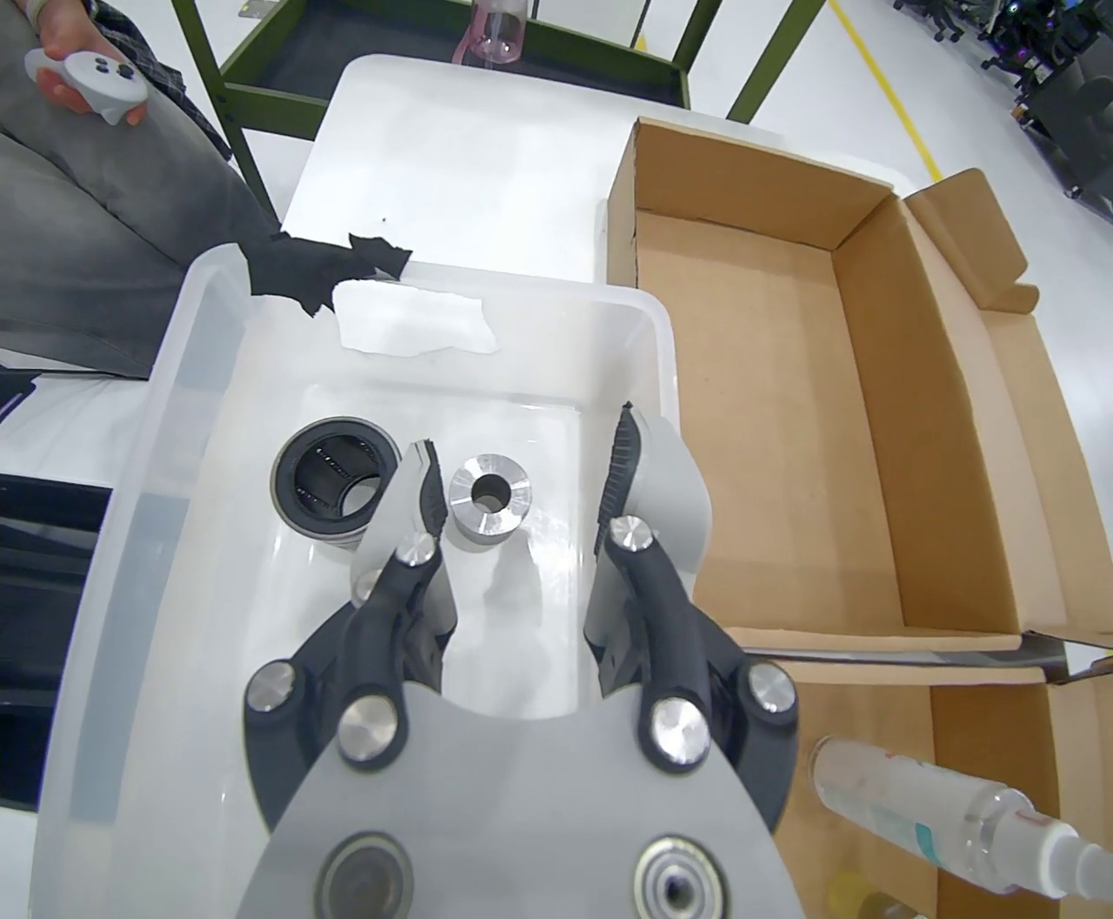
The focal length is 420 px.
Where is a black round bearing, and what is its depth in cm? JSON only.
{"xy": [323, 485], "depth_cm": 20.1}
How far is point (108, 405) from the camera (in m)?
0.452
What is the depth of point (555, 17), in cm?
136.9
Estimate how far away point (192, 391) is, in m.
0.163
